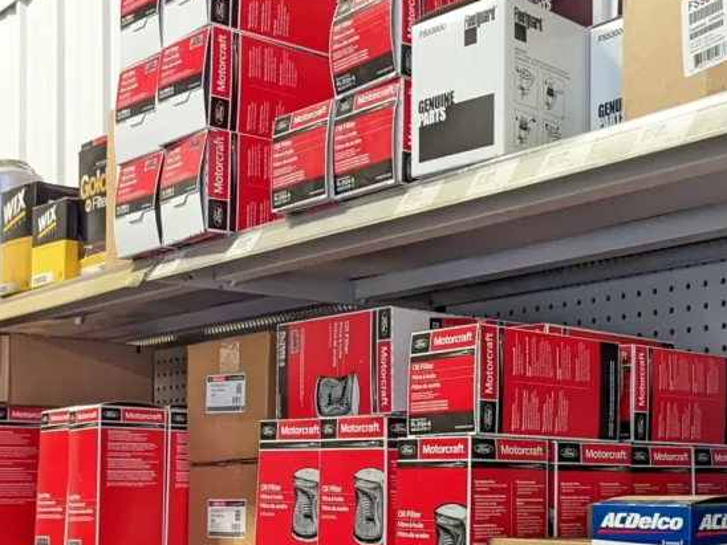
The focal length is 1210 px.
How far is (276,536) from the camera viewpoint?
1802mm

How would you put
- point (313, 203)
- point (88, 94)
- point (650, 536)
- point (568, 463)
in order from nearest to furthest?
point (650, 536) < point (568, 463) < point (313, 203) < point (88, 94)

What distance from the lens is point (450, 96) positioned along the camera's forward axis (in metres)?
1.49

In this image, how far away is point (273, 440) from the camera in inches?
72.0

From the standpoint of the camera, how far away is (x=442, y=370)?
1417 mm

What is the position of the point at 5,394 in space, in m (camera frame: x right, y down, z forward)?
(-0.77, 0.26, 2.62)

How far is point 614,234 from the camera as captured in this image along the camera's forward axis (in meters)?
1.73

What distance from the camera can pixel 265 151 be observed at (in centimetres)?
199

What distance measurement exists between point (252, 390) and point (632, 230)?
0.76 m

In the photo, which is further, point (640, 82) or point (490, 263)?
point (490, 263)

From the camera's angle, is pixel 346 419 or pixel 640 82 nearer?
pixel 640 82

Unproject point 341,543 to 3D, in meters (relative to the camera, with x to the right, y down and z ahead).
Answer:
(-0.03, 0.38, 1.69)

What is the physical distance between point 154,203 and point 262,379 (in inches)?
13.9

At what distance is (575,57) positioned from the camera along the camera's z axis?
1.51 m

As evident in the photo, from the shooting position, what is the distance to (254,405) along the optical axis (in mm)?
2123

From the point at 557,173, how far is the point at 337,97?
0.51 m

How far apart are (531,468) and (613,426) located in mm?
169

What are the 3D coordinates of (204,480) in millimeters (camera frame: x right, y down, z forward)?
(-289, 381, 2214)

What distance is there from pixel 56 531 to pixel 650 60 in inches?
62.6

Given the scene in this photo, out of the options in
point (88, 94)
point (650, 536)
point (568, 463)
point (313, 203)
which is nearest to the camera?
point (650, 536)

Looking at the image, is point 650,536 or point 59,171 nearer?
point 650,536

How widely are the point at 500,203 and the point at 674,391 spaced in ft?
1.21

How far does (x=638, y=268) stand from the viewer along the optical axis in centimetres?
181
